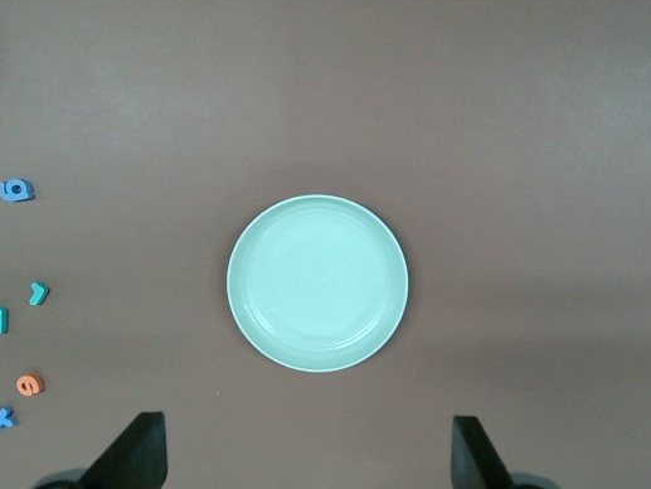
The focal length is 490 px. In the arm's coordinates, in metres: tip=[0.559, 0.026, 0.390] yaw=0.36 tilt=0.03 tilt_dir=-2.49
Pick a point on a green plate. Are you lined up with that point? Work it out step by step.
Green plate: at (319, 284)
Spot straight below the gripper: (341, 259)
Gap right in the picture ~ -0.025 m
Gap up in the picture ~ -0.028 m
Picture right, in the arm's axes = (cos(yaw), sin(yaw)) = (cos(0.36), sin(0.36)) = (0.936, 0.352)
Picture up, in the arm's axes = (-sin(yaw), cos(yaw)) = (-0.352, 0.936)
Move = gap right * picture right + gap up * picture up = -0.025 * (0.936, 0.352) + (-0.028) * (-0.352, 0.936) = (-0.014, -0.035) m
New position = tip + move = (0.559, 0.026) + (-0.014, -0.035) = (0.545, -0.009) m
Distance to move = sqrt((-0.014)**2 + (-0.035)**2) = 0.038 m
Lined up (within 0.02 m)? 0.038 >= 0.02, so no
